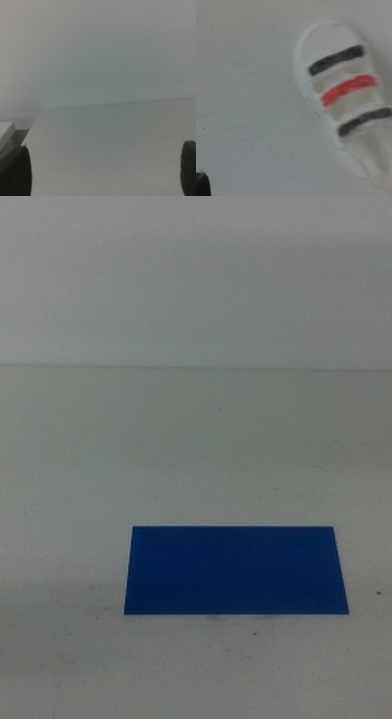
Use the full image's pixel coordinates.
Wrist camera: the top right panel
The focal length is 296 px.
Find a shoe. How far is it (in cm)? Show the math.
Position in the image: (348, 104)
Endpoints: (314, 24), (385, 185)
Size in pixels = √((385 - 314)² + (185 - 24)²) = 176 px
True size ≈ 12.6 cm
Distance from the camera = focal length × true size / size in pixels = 296 × 12.6 / 176 = 21.2 cm
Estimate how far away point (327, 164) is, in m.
0.244
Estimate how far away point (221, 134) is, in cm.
23.2
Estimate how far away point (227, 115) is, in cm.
22.9
